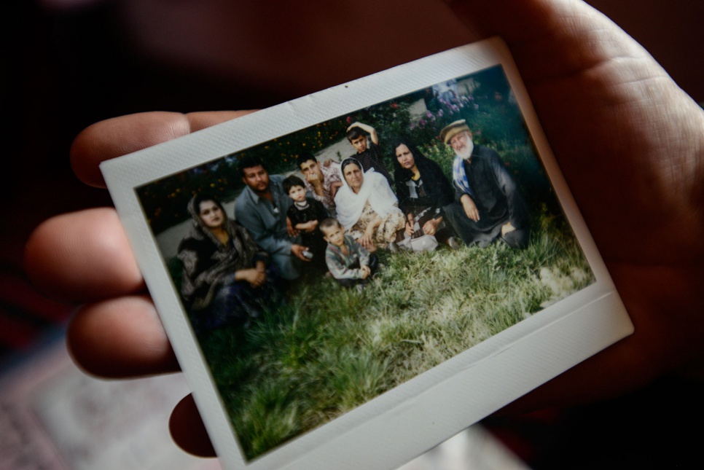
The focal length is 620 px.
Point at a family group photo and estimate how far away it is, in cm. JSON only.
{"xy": [361, 252], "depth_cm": 15.9}
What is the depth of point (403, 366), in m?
0.157
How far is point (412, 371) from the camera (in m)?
0.157
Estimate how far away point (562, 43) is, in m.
0.171
